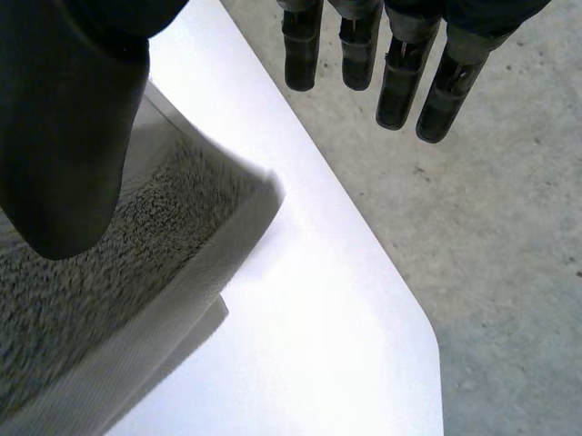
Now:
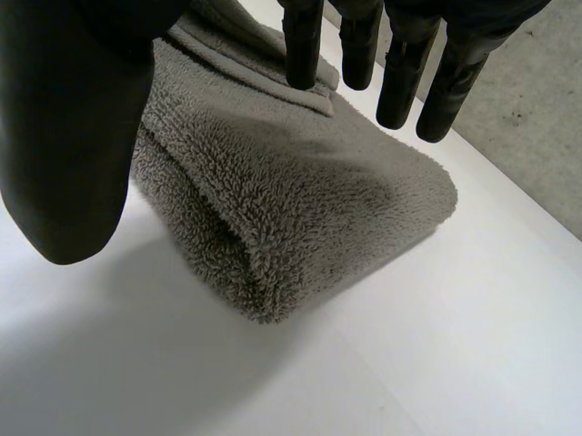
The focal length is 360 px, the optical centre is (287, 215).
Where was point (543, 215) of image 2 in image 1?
[327, 175]
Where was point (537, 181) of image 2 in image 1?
[331, 140]
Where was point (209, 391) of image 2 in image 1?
out of view
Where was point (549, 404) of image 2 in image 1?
[155, 395]
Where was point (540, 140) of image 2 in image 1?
[340, 97]
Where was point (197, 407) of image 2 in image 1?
out of view
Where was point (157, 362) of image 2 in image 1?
out of view
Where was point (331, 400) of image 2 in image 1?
out of view
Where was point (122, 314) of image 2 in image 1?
out of view
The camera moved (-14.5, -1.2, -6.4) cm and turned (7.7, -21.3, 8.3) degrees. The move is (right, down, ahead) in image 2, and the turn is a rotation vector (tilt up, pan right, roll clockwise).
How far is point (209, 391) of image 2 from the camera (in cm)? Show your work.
Match in image 1: out of view, so can't triangulate
Estimated depth ≈ 12.7 cm
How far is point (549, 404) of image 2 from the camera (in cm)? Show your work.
Match in image 1: (155, 395)
Lens distortion: small
Without the rotation = (155, 395) rotated by (-7.7, 21.3, -8.3) degrees = (320, 457)
Shift in x = 320 − 549 = -229 px
Pixels from centre = 320 − 287 = 33 px
Depth = (focal length × move right − pixels from centre × move ahead) ÷ shift = (360 × (-14.5) − 33 × (-6.4)) ÷ (-229) = (-5220 − (-211.2)) ÷ (-229) = -5008.8 ÷ (-229) = 21.9 cm
